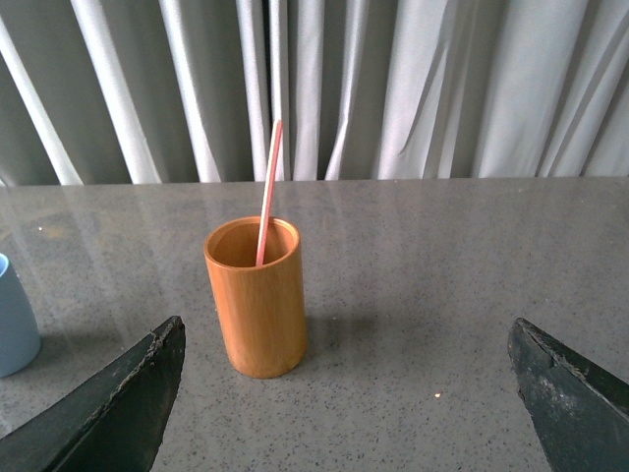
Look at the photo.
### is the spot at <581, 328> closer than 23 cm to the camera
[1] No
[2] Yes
[1]

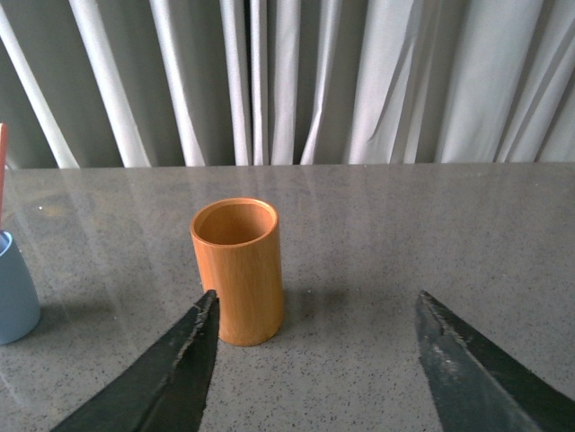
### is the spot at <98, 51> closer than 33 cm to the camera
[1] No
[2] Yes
[1]

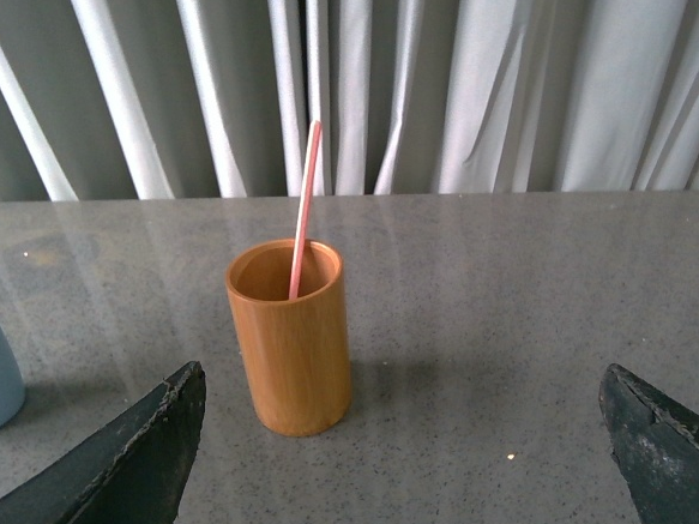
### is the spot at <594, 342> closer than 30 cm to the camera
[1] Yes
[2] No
[2]

